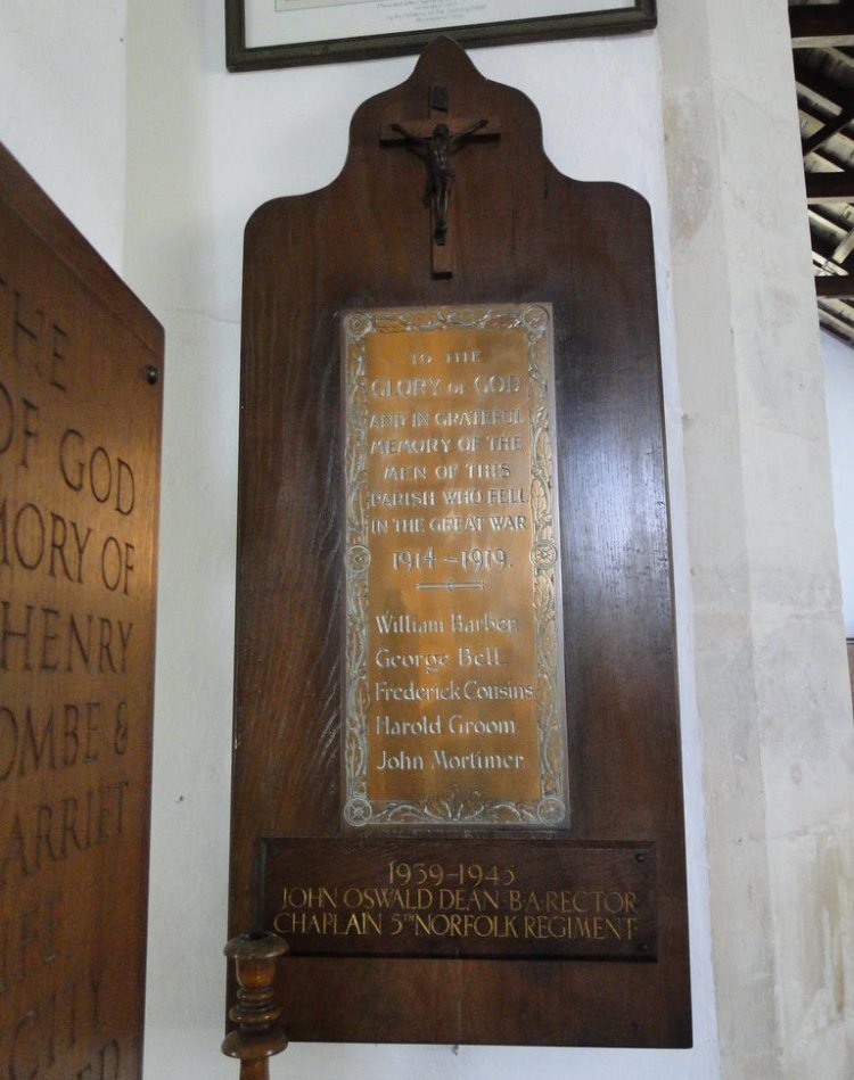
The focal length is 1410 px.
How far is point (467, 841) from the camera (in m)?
1.828
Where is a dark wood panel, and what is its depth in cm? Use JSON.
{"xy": [600, 552], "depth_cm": 187.6}
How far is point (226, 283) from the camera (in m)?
2.060
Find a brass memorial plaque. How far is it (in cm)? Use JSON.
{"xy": [452, 568], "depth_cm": 188.3}
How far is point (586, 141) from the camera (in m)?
2.051
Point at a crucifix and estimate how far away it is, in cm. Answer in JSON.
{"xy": [438, 164], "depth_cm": 192.2}
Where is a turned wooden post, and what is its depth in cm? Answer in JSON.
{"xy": [255, 1004], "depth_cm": 162.9}
